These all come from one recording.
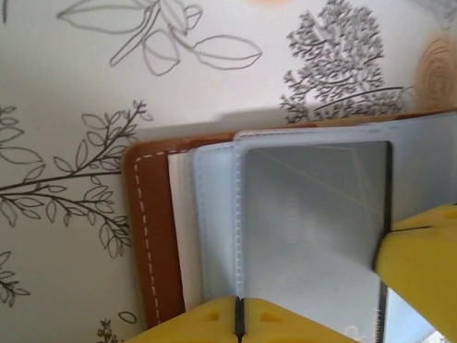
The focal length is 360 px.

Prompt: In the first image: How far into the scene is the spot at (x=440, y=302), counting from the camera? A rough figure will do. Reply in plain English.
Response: It's about 99 mm away.

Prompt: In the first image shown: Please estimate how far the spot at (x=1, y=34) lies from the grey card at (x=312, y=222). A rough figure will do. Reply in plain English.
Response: ~87 mm

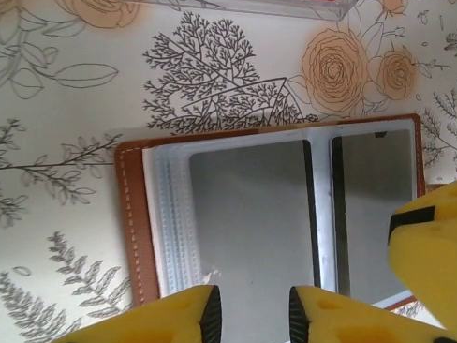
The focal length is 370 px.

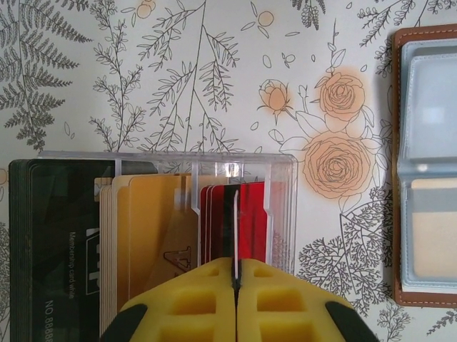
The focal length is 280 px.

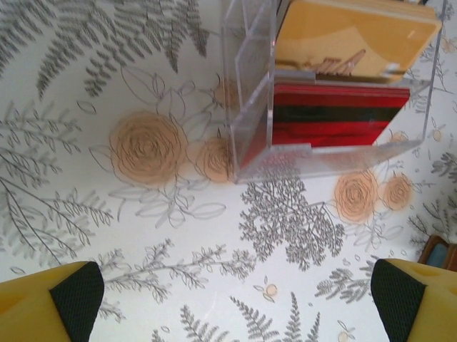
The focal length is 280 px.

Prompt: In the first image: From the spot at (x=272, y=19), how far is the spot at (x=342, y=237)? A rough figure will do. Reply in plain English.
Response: approx 69 mm

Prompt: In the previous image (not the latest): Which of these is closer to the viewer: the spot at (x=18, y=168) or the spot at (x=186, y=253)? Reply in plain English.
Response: The spot at (x=18, y=168), I think.

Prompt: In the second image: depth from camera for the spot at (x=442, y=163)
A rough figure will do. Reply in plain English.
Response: That's 209 mm.

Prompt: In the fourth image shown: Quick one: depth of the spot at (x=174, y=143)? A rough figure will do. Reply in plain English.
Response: About 155 mm from the camera.

